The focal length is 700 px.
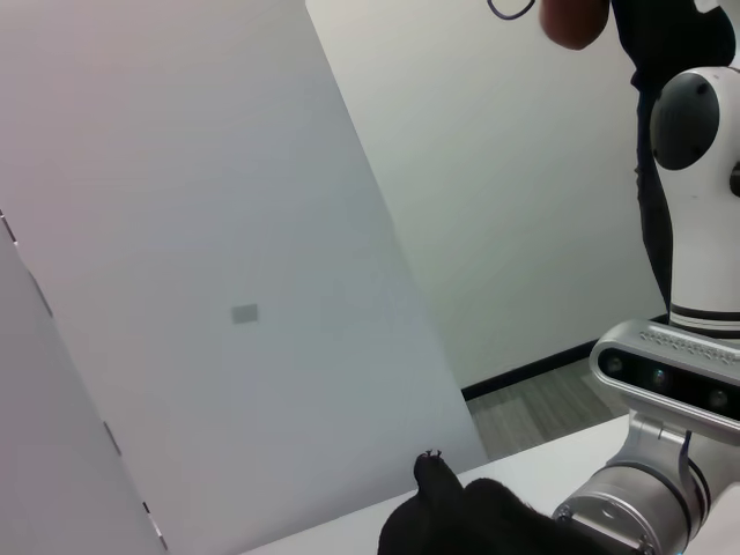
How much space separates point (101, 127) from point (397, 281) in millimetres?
381

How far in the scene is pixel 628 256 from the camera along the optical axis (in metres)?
2.51

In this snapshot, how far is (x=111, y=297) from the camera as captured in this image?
0.82 metres

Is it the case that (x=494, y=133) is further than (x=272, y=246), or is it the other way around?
(x=494, y=133)

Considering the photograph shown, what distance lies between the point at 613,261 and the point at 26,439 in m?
2.20

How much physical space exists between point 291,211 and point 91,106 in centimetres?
24.9

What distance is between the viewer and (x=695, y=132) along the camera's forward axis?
42.1cm

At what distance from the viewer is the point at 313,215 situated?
2.712 ft

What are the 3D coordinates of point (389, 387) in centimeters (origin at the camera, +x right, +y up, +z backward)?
(3.3, -13.1, -85.8)

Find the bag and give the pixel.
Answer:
(463, 524)

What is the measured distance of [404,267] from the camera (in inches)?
33.20

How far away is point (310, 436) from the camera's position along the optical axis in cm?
85.7

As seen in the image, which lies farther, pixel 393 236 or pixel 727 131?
pixel 393 236

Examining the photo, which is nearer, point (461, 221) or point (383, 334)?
point (383, 334)

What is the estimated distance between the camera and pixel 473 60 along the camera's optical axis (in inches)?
92.25

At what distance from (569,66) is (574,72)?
0.082 feet

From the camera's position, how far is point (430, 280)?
2474mm

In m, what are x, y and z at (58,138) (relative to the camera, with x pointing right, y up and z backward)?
(-0.341, 0.160, -0.798)
